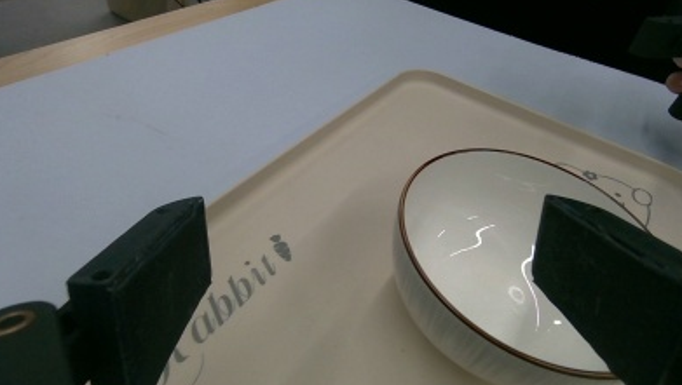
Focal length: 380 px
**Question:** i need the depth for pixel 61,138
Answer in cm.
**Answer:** I'd estimate 26.3cm.

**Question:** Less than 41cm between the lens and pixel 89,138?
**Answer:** yes

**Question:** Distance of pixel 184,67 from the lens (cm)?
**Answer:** Estimated at 35.0cm.

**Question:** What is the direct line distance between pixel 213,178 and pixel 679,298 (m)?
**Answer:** 0.241m or so.

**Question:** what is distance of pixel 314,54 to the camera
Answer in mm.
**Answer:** That's 398mm.

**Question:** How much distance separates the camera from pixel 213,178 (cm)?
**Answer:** The camera is 25.5cm from pixel 213,178.

